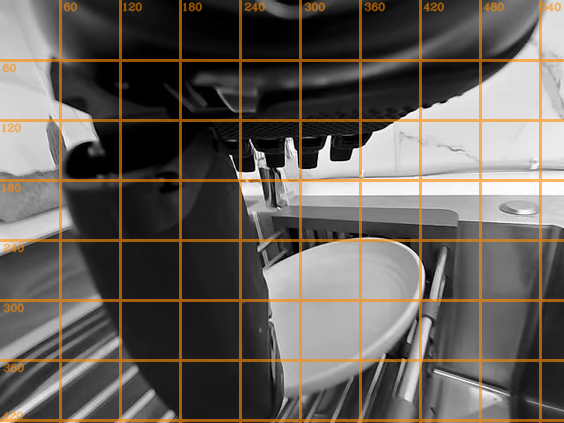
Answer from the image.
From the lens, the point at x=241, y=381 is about 6 cm away.
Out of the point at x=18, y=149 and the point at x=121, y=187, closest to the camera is the point at x=121, y=187.
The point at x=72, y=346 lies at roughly 22 cm from the camera.
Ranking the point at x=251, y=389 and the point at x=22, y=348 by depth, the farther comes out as the point at x=22, y=348.
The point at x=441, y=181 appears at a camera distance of 36 cm.
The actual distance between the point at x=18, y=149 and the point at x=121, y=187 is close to 102 cm.
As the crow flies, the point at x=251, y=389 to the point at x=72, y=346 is 24 cm.
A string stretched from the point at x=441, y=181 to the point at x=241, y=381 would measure 38 cm.
